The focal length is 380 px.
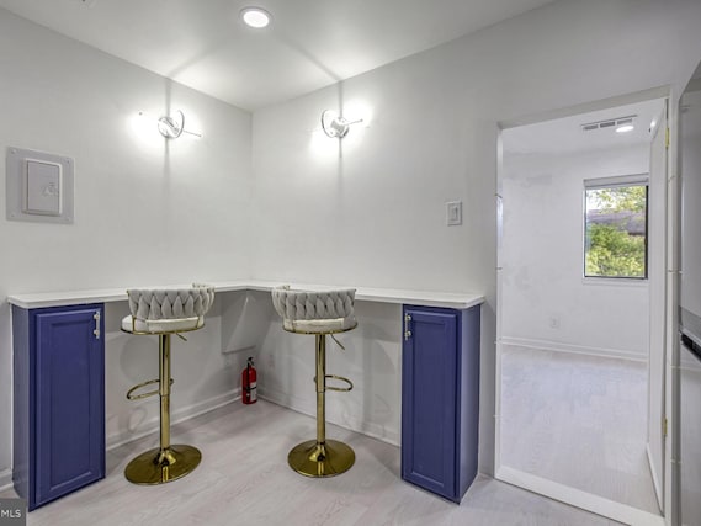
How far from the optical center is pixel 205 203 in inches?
111

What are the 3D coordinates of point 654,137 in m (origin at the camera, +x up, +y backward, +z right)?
(0.64, -2.00, 1.55)

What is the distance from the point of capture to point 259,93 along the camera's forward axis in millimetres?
2829

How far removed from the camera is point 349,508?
177cm

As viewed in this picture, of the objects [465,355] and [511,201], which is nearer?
[465,355]

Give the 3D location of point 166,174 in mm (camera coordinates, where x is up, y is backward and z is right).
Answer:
(614, -2569, -1275)

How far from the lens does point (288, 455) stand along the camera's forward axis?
7.23ft

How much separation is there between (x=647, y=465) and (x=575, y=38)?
90.4 inches

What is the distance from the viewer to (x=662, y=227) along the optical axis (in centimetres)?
183

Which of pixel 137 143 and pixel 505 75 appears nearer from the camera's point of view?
pixel 505 75

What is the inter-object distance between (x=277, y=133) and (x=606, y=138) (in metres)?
3.54

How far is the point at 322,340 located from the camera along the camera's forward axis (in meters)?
2.15

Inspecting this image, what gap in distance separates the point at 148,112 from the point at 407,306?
6.89ft

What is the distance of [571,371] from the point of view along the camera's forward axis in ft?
12.9

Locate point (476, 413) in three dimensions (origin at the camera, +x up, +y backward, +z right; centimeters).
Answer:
(-81, -207, 67)

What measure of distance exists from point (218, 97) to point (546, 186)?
4011 millimetres

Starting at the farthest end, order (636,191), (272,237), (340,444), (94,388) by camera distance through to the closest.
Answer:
(636,191) > (272,237) > (340,444) > (94,388)

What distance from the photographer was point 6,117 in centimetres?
186

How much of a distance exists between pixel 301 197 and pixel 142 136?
1140 millimetres

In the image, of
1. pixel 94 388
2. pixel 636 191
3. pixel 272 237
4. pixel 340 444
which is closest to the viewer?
pixel 94 388

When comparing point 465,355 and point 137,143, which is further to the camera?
point 137,143

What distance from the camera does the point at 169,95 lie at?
258cm

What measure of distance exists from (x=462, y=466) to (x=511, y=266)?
12.3 feet
